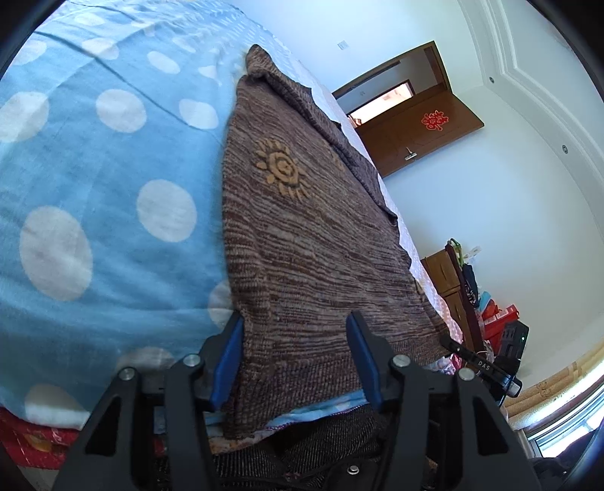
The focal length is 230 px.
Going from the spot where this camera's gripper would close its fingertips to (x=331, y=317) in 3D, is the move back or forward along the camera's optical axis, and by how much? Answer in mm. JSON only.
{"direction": "forward", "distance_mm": 23}

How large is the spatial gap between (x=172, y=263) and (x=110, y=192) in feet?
0.134

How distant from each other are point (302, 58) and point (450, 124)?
1.811m

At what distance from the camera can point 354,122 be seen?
3.983 meters

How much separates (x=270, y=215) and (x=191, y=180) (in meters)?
0.054

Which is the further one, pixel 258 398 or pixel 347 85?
pixel 347 85

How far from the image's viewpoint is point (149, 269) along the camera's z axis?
0.078m

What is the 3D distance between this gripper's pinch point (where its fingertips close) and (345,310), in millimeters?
55

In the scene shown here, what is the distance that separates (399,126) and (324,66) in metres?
1.203

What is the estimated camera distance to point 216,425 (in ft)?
0.274

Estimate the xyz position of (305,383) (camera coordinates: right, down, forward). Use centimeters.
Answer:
(0.6, 7.3, 12.0)

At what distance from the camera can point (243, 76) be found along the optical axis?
190 millimetres

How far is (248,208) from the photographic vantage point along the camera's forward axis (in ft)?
0.412

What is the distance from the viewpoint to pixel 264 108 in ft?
0.606

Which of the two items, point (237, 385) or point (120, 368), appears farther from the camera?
point (237, 385)

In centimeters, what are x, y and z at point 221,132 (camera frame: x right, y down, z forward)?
(-4.8, -8.1, 13.0)

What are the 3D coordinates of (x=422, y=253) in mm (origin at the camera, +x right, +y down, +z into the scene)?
(1255, -33, 2027)

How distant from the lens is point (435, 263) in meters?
1.420

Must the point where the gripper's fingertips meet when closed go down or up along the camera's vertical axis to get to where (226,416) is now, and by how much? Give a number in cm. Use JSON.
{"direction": "down", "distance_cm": 4.0}

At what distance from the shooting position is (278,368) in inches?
4.29

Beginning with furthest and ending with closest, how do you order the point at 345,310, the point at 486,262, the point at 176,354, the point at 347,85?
the point at 347,85
the point at 486,262
the point at 345,310
the point at 176,354

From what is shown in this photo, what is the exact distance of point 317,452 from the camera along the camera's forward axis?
171mm

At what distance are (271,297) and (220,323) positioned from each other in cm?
3.2

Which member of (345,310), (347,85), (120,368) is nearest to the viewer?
(120,368)

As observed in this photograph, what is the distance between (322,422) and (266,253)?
0.189 m

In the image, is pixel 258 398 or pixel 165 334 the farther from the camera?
pixel 258 398

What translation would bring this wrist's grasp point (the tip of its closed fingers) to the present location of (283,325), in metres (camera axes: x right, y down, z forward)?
(-0.006, 0.001, -0.011)
